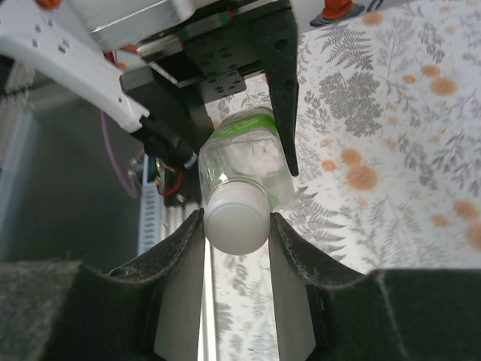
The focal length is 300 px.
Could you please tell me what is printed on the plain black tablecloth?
The tablecloth isn't black; it's pale with leaf-like patterns and orange-brown spots.

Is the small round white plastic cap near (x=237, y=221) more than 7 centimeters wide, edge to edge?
No

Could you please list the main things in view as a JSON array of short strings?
["bottle with a cap", "robot arm with a gripper", "patterned tablecloth", "dark gripper fingers at the bottom edge"]

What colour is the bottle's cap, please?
White.

